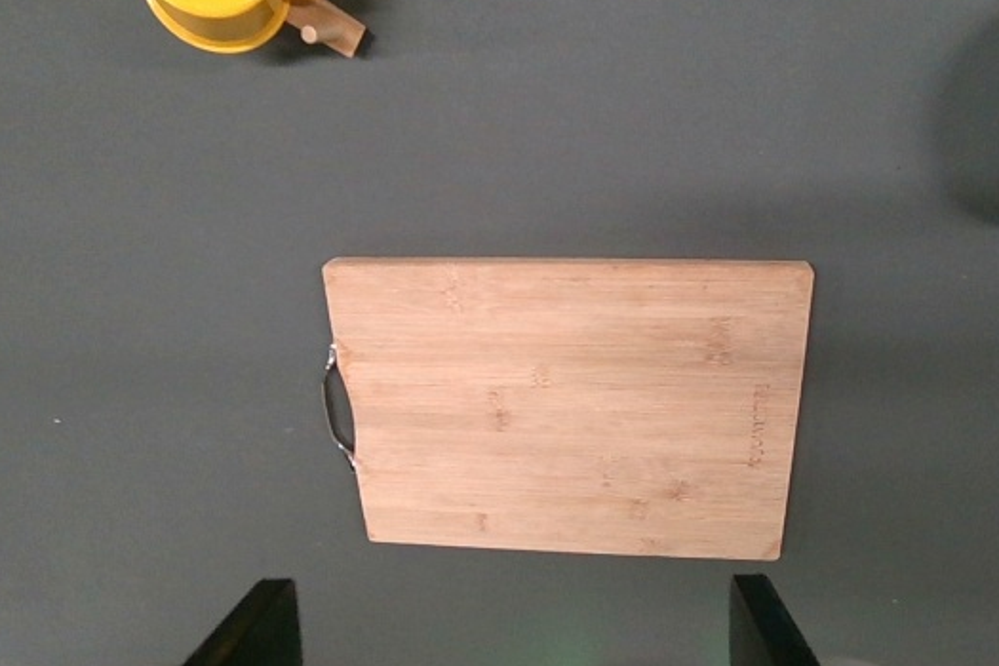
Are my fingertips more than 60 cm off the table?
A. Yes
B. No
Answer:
B
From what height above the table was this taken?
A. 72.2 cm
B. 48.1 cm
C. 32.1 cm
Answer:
B
